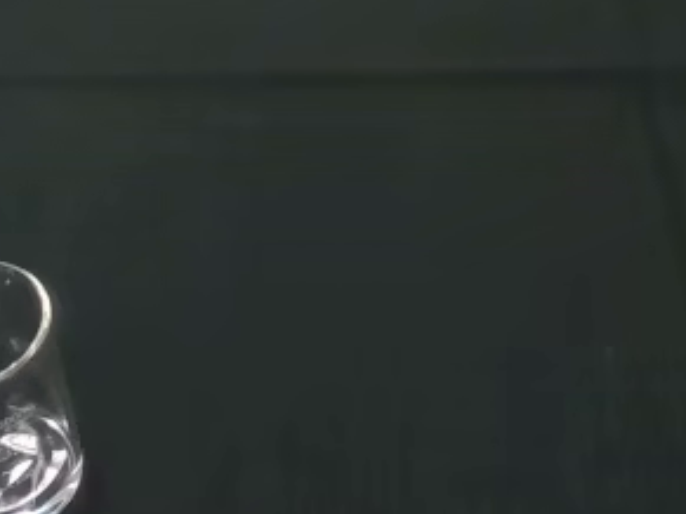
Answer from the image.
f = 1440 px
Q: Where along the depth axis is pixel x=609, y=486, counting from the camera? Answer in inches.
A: Roughly 24.0 inches.
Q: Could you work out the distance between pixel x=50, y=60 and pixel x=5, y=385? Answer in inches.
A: Just about 13.3 inches.
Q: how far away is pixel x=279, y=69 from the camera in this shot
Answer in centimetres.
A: Looks like 81.9 centimetres.
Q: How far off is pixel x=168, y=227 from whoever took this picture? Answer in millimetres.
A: Maybe 727 millimetres.
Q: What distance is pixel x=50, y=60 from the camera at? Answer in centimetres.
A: Maybe 83.0 centimetres.
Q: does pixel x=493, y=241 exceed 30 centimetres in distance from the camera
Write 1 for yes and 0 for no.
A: 1
